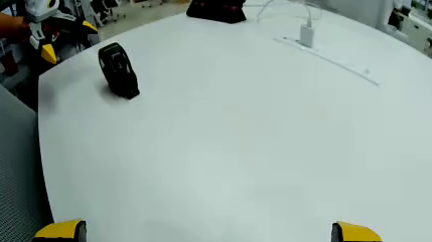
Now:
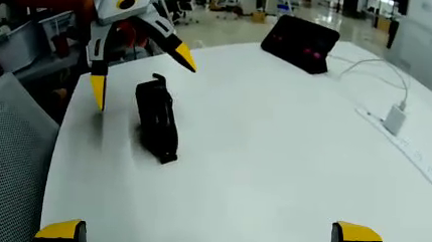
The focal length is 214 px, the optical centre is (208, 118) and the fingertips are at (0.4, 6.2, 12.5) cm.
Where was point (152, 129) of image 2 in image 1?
[116, 76]
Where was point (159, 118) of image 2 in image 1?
[121, 64]
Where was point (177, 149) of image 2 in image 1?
[138, 87]
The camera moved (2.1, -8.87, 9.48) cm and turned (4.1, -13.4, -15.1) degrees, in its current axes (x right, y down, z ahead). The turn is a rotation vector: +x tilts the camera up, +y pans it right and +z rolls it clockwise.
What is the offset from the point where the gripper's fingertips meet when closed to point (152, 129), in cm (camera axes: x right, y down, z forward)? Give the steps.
In image 1: (116, 76)
Lens distortion: too large to triangulate
Estimated depth ≈ 27.8 cm
Right of the camera ≈ -7.5 cm
Down from the camera ≈ 1.4 cm
From the fingertips = (right, down, depth) − fingertips = (-7.5, 1.4, 27.8) − (0.4, 6.2, 12.5) = (-7.9, -4.8, 15.3) cm
Between the fingers? no
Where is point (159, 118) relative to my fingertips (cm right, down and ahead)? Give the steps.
In image 1: (121, 64)
Lens distortion: too large to triangulate
Estimated depth ≈ 28.0 cm
Right of the camera = (x − centre x) × depth ÷ focal length = (159 − 208) × 28.0 ÷ 214 = -6.4 cm
Down from the camera = (y − centre y) × depth ÷ focal length = (118 − 118) × 28.0 ÷ 214 = 0.0 cm
From the fingertips = (right, down, depth) − fingertips = (-6.4, 0.0, 28.0) − (0.4, 6.2, 12.5) = (-6.8, -6.2, 15.5) cm
Between the fingers? no
